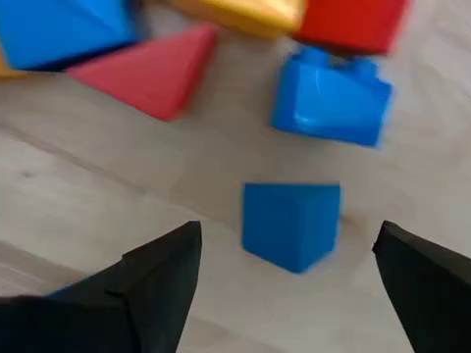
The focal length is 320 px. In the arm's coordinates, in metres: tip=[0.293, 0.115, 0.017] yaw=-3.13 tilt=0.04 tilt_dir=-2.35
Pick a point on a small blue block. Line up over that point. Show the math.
Small blue block: at (289, 225)
Going straight down, the gripper lands at: (287, 211)
Error right in the picture ≈ 0.002 m
Error up in the picture ≈ -0.006 m
Picture right, in the arm's axes = (cos(yaw), sin(yaw)) = (cos(-3.13), sin(-3.13)) = (-1.000, -0.012)
Picture up, in the arm's axes = (-sin(yaw), cos(yaw)) = (0.012, -1.000)
Move = error right × picture right + error up × picture up = 0.002 × (-1.000, -0.012) + (-0.006) × (0.012, -1.000) = (-0.002, 0.006) m
Goal = tip + move = (0.293, 0.115) + (-0.002, 0.006) = (0.291, 0.121) m
Distance to move = √((-0.002)² + 0.006²) = 0.006 m
Lined up before the move (within 0.02 m)? 0.006 < 0.02, so yes
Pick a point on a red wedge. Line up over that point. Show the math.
Red wedge: at (148, 72)
Going straight down, the gripper lands at: (287, 211)
Error right in the picture ≈ -0.043 m
Error up in the picture ≈ 0.052 m
Picture right, in the arm's axes = (cos(yaw), sin(yaw)) = (cos(-3.13), sin(-3.13)) = (-1.000, -0.012)
Picture up, in the arm's axes = (-sin(yaw), cos(yaw)) = (0.012, -1.000)
Move = error right × picture right + error up × picture up = -0.043 × (-1.000, -0.012) + 0.052 × (0.012, -1.000) = (0.044, -0.051) m
Goal = tip + move = (0.293, 0.115) + (0.044, -0.051) = (0.337, 0.064) m
Distance to move = √(0.044² + (-0.051)²) = 0.067 m
Lined up before the move (within 0.02 m)? 0.067 ≥ 0.02, so no
